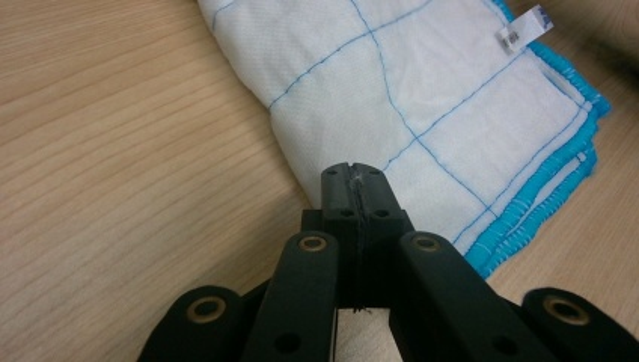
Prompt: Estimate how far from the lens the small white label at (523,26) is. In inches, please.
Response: about 6.6 in

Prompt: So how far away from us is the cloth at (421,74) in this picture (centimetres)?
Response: about 15.0 cm

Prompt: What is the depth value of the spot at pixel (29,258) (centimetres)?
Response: about 9.3 cm

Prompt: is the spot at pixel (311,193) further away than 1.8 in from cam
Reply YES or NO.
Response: YES

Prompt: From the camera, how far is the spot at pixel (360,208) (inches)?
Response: about 3.3 in

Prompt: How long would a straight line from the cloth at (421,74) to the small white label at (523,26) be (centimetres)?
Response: about 6.9 cm

